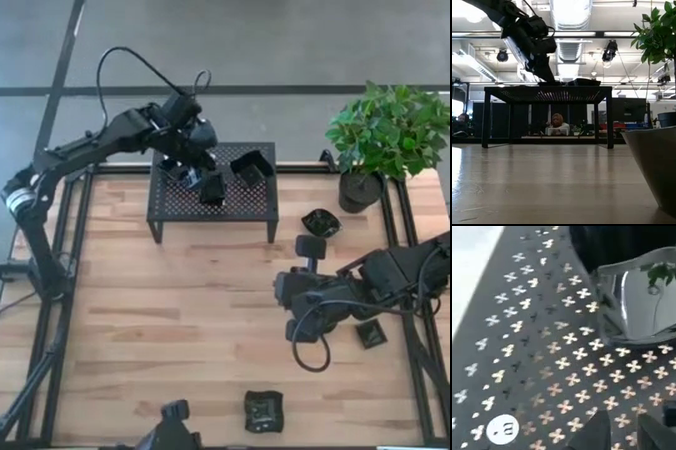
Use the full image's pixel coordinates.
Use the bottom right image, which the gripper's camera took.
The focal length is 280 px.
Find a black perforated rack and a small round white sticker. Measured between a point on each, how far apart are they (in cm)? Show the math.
Black perforated rack: pixel (548, 365), depth ≈ 15.9 cm
Small round white sticker: pixel (502, 427), depth ≈ 14.6 cm
Gap across the image ≈ 4.0 cm
Depth gap = 15.9 − 14.6 = 1.3 cm
Distance = √(gap across the image² + depth gap²) = √(4.0² + 1.3²) = 4.2 cm
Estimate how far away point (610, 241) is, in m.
0.16
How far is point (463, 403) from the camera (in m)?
0.15
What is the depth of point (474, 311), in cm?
16.7
